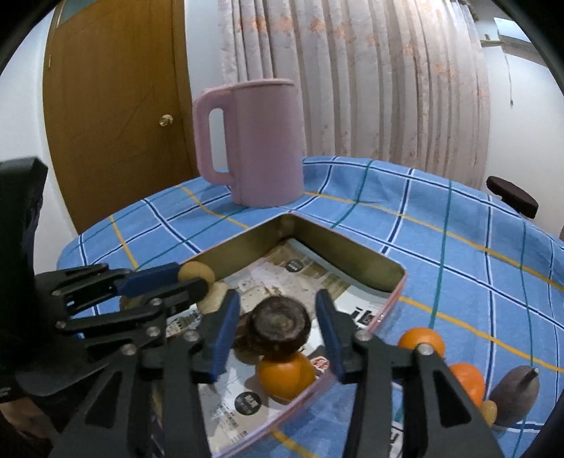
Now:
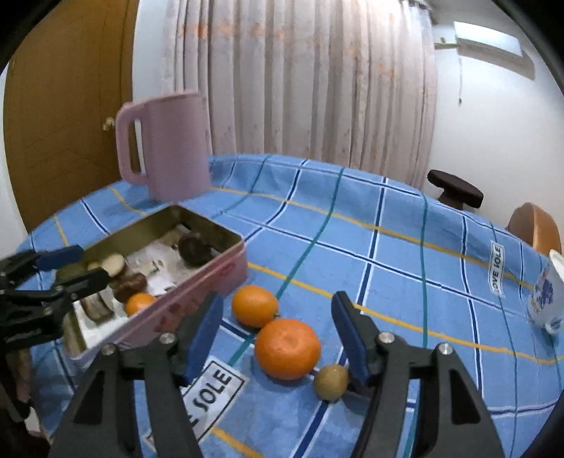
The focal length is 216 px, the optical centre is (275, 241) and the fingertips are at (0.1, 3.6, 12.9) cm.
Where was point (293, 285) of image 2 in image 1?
[438, 318]
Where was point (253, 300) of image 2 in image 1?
[429, 341]
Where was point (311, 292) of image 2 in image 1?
[454, 324]
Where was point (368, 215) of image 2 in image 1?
[479, 235]
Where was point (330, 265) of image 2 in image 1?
[461, 293]
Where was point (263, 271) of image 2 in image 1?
[406, 302]
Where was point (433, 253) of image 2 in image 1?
[533, 279]
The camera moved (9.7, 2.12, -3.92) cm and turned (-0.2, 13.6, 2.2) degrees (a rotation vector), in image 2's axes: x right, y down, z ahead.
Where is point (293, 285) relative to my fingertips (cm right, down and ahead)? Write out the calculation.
In image 1: (438, 318)
Lens distortion: too large to triangulate
Estimated depth ≈ 21.8 cm
Right of the camera = (x - centre x) * depth / focal length = (293 - 275) * 21.8 / 216 = 1.8 cm
Down from the camera = (y - centre y) * depth / focal length = (285 - 241) * 21.8 / 216 = 4.4 cm
From the fingertips = (right, down, depth) - fingertips = (1.8, 4.4, 21.8) - (0.1, 3.6, 12.9) = (1.7, 0.8, 8.9) cm
Between the fingers? no
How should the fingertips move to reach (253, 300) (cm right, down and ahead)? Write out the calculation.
In image 1: (429, 341)
Lens distortion: too large to triangulate
Estimated depth ≈ 16.7 cm
Right of the camera = (x - centre x) * depth / focal length = (253 - 275) * 16.7 / 216 = -1.7 cm
Down from the camera = (y - centre y) * depth / focal length = (300 - 241) * 16.7 / 216 = 4.6 cm
From the fingertips = (right, down, depth) - fingertips = (-1.7, 4.6, 16.7) - (0.1, 3.6, 12.9) = (-1.8, 1.0, 3.8) cm
Between the fingers? no
